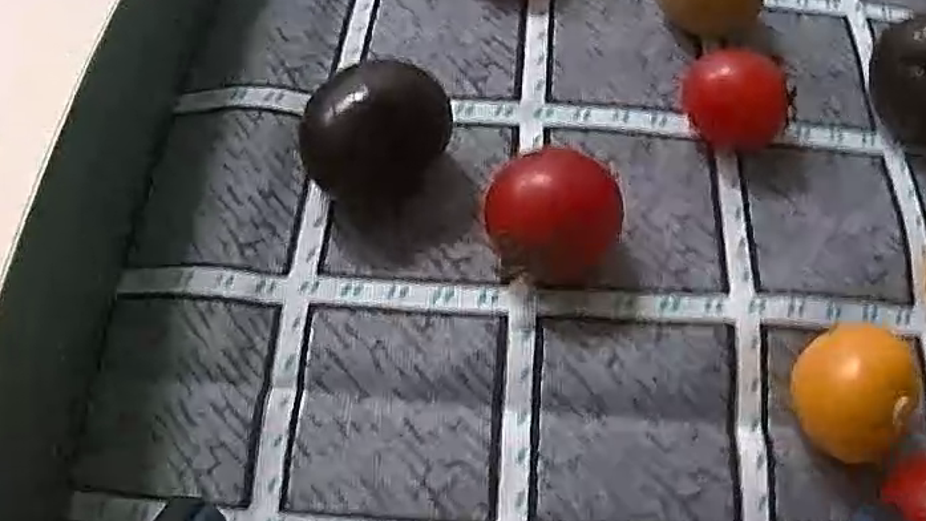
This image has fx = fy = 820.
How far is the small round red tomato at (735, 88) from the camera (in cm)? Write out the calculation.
Real span ≈ 2.0 cm
Opposite edges: (735, 48), (735, 149)
Span in the image = 149 - 48 = 101 px
Depth = focal length · real span / span in the image = 820 · 2.0 / 101 = 16.2 cm
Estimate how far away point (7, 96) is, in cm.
15.7
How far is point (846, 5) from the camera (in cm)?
18.7
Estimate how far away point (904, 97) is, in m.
0.158
